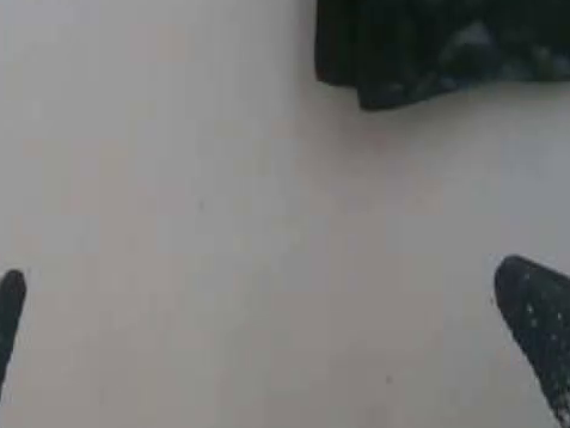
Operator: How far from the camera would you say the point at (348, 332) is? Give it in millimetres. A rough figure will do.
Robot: The camera is 618 mm from the point at (348, 332).
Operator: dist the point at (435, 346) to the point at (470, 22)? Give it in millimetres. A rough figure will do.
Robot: The distance is about 268 mm.
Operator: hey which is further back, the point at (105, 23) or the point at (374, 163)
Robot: the point at (374, 163)
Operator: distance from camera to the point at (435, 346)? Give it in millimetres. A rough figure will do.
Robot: Roughly 648 mm.
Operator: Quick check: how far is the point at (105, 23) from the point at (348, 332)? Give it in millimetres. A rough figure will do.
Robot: Just about 335 mm.
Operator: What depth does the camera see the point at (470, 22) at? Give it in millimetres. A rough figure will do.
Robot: It's about 505 mm away.
